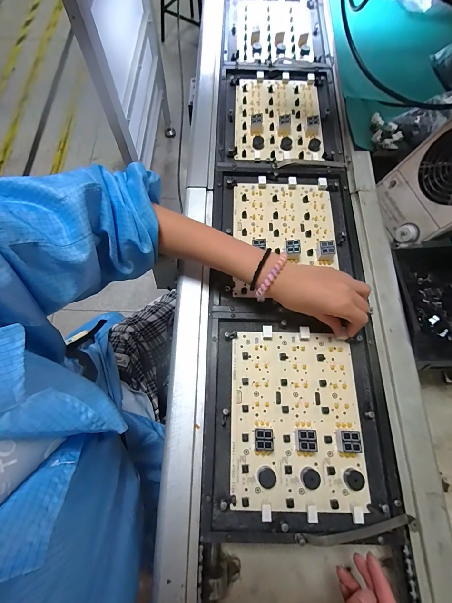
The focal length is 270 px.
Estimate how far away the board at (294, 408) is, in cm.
35.3
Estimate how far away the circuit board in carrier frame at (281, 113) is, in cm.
52.6
